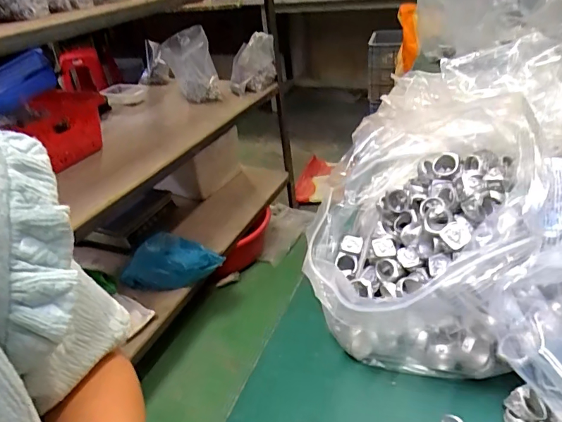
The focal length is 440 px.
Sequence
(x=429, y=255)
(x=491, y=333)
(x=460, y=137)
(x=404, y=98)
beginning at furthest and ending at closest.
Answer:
1. (x=404, y=98)
2. (x=460, y=137)
3. (x=429, y=255)
4. (x=491, y=333)

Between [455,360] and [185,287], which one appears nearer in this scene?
[455,360]

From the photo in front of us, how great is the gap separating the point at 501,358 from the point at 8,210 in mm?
348

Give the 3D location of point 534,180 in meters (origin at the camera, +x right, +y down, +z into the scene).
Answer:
(0.169, -0.020, 0.293)

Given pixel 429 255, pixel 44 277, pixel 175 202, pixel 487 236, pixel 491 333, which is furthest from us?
pixel 175 202

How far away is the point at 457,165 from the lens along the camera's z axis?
44.8 cm

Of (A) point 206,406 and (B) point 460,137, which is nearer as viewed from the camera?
(B) point 460,137

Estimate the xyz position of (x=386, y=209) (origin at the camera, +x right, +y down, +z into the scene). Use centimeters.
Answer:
(11.0, -0.1, 46.1)

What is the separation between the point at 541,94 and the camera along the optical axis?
1.981 feet

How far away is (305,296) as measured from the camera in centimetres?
43.0

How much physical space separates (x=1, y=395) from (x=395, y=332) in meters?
0.284

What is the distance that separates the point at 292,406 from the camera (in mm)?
358

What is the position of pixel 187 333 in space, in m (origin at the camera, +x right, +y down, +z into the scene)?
(-0.301, 0.396, 1.430)

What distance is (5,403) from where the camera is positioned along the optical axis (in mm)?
213

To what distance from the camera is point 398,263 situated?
414 mm

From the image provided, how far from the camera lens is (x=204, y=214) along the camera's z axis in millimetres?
1650

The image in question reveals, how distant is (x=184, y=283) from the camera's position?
4.106 feet

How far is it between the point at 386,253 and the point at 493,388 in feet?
0.457

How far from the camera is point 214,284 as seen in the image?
1.568 m

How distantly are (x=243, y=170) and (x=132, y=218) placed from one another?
1.618ft

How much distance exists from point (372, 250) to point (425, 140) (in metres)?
0.137

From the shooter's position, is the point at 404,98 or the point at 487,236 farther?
the point at 404,98

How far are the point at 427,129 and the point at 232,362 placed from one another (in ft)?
3.335
